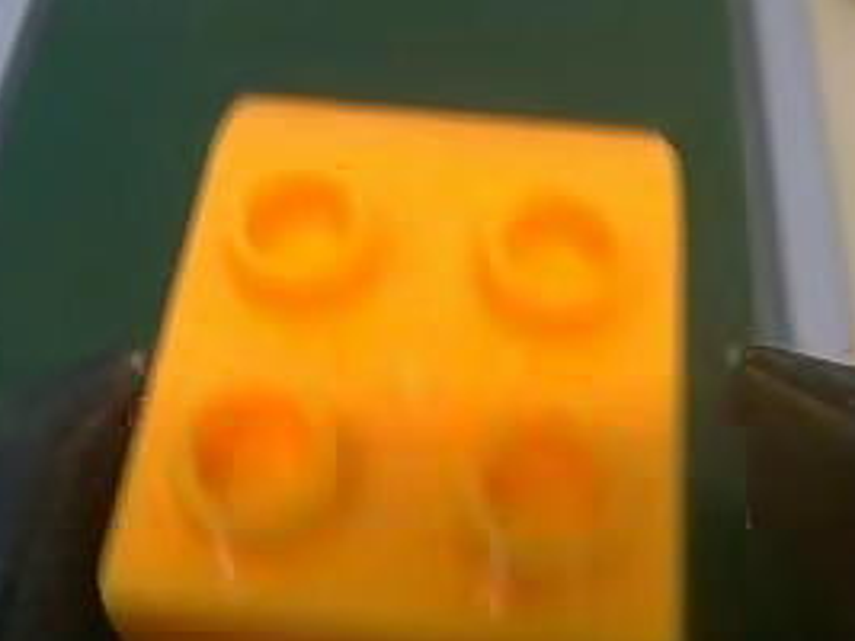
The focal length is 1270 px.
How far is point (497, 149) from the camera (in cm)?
9.0
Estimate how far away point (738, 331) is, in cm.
11.9
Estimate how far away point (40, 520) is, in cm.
7.4
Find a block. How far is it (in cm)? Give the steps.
Position in the image: (395, 511)
Edges: (147, 399), (679, 446)
Span in the image = √((679 − 147)² + (446 − 399)²) = 534 px
Real span ≈ 3.4 cm
Depth = focal length × real span / span in the image = 1270 × 3.4 / 534 = 8.1 cm
